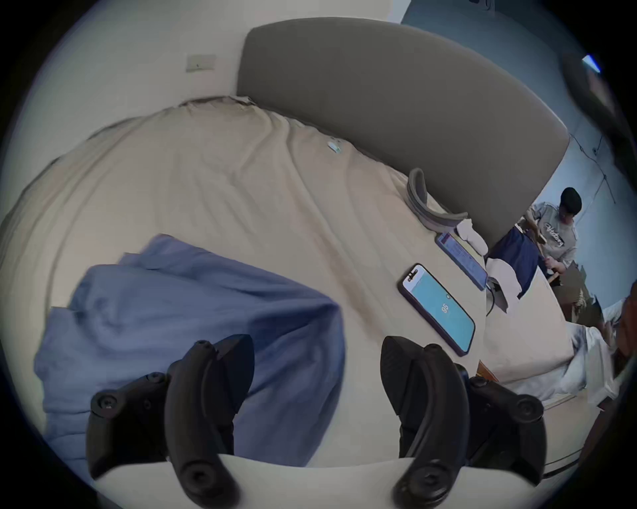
* **pixel 243,256 depth (from camera):** 21.3 cm
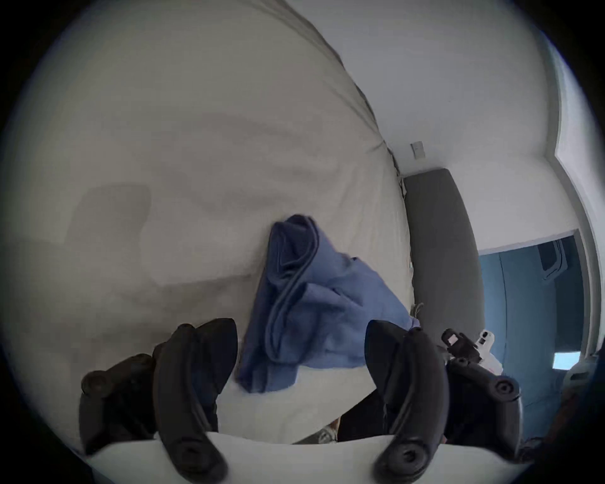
* **pixel 219,96 depth (from camera):** 10.9 cm
